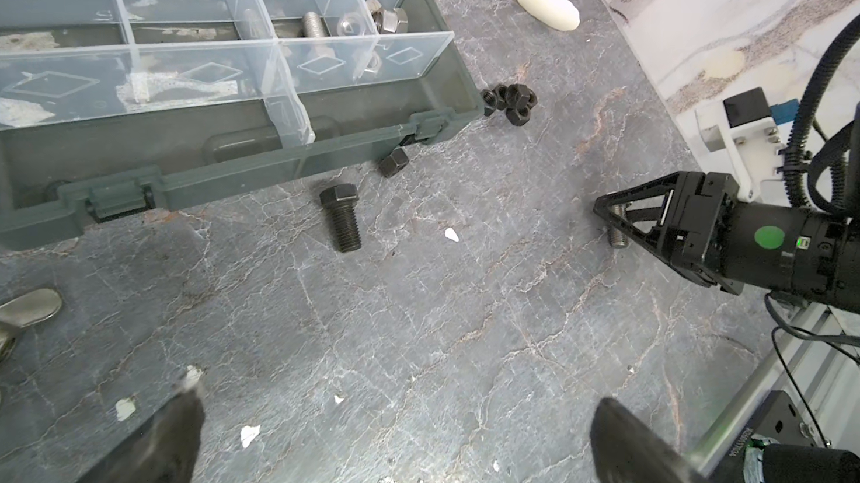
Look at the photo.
Q: in the photo, which way should the gripper shift sideways to get out of the way of the black screw located at (340,217)?
A: Right
Q: Would a 10 inches advance of the gripper leave its fingertips short of the spot where they're even with the black screw located at (340,217)? (Y/N)
A: N
